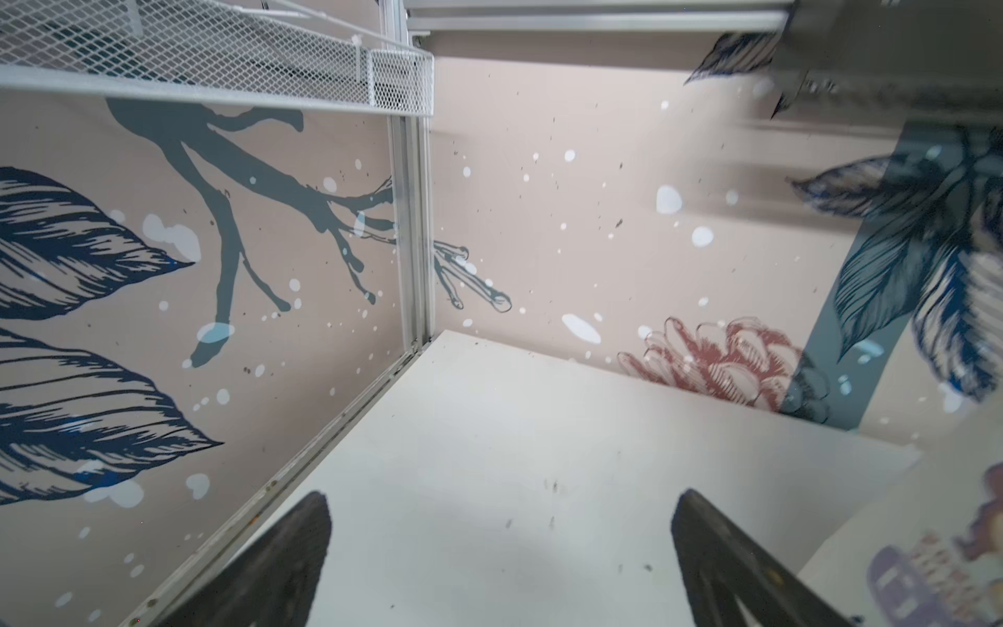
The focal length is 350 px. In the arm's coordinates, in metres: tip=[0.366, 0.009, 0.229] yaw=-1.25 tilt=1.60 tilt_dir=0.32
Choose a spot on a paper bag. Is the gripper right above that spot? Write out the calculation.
Paper bag: pixel (917, 538)
Where the gripper would land: below the image
Error right in the image ≈ 0.187 m
Error up in the image ≈ 0.034 m
Image right, in the arm's axes = (cos(yaw), sin(yaw)) = (cos(-1.25), sin(-1.25)) = (0.315, -0.949)
Image up, in the arm's axes = (-sin(yaw), cos(yaw)) = (0.949, 0.315)
Move = error right × image right + error up × image up = 0.187 × (0.315, -0.949) + 0.034 × (0.949, 0.315) = (0.091, -0.167) m
Target = tip + move = (0.366, 0.009) + (0.091, -0.167) = (0.457, -0.158) m
Length of the move = √(0.091² + (-0.167)²) = 0.190 m
Lined up (within 0.02 m)? 0.190 ≥ 0.02, so no
